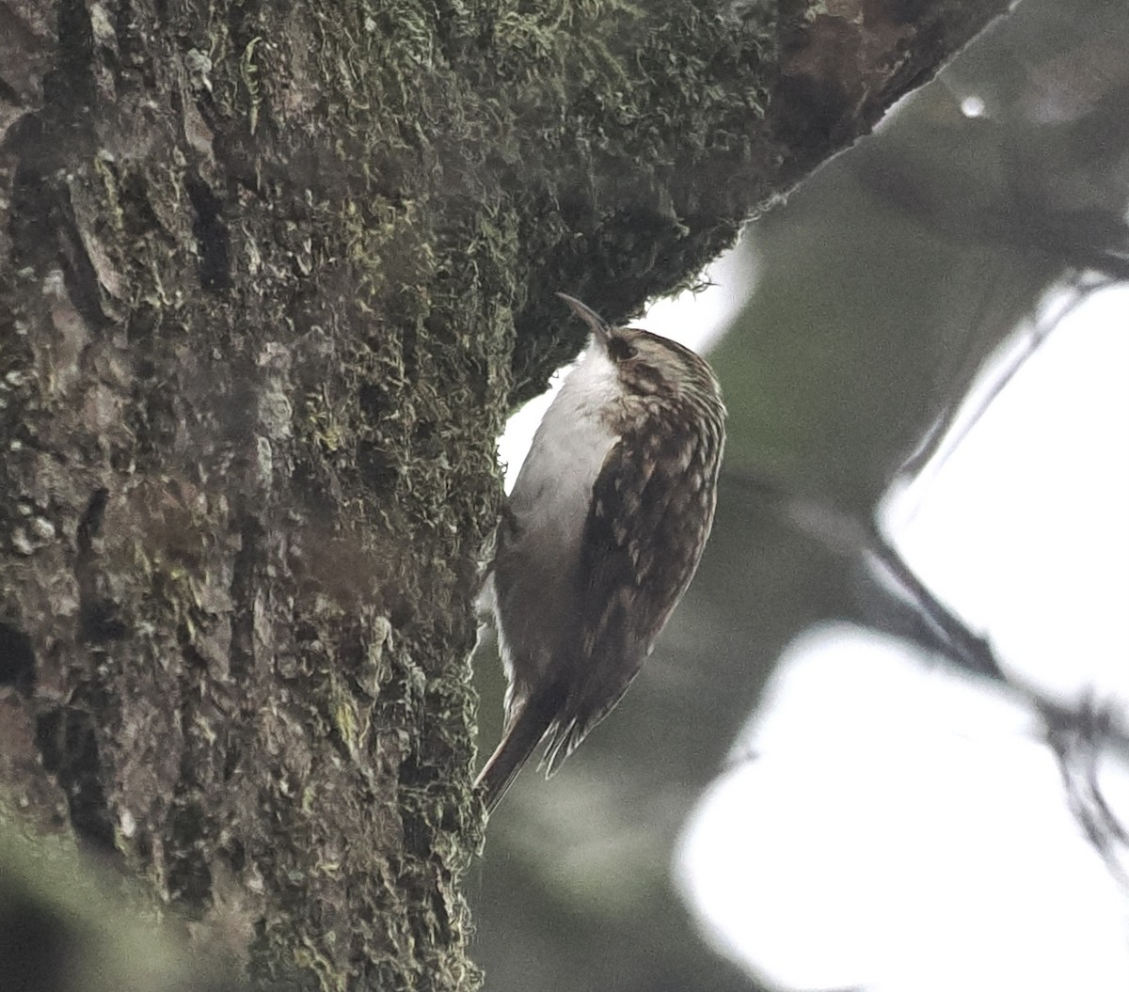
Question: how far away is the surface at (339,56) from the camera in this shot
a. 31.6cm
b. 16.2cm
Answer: a. 31.6cm

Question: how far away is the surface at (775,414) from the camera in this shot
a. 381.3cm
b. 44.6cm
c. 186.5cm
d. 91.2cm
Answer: b. 44.6cm

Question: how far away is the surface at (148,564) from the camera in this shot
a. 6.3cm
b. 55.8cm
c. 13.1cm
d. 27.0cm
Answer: d. 27.0cm

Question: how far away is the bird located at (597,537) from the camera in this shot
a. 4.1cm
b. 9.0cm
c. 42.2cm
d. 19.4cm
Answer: c. 42.2cm

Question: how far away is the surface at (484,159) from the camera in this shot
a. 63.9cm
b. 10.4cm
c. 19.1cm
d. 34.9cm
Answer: d. 34.9cm

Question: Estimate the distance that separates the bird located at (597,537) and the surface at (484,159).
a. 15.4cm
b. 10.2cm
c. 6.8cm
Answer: b. 10.2cm

